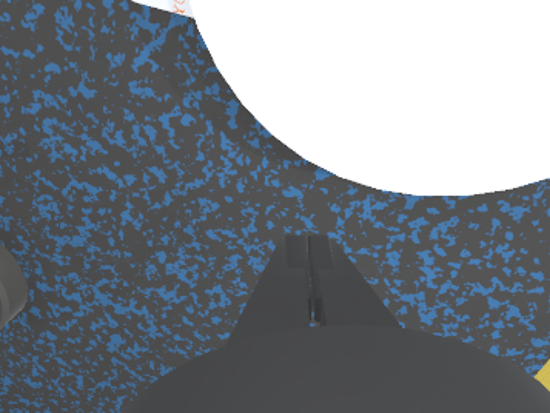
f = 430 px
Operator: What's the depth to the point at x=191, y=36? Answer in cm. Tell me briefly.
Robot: About 22.3 cm.
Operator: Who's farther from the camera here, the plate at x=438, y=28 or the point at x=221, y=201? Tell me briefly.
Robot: It's the point at x=221, y=201.
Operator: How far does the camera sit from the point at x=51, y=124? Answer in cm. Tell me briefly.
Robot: The point at x=51, y=124 sits about 26.4 cm away.
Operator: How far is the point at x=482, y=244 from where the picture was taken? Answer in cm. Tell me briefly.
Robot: It's about 24.3 cm away.
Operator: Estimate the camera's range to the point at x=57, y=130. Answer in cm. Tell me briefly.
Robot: Around 26.5 cm.
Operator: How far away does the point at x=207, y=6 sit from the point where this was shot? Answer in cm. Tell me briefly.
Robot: 19.5 cm, roughly.
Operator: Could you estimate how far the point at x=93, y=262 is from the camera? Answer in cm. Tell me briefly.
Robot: Looks like 30.8 cm.
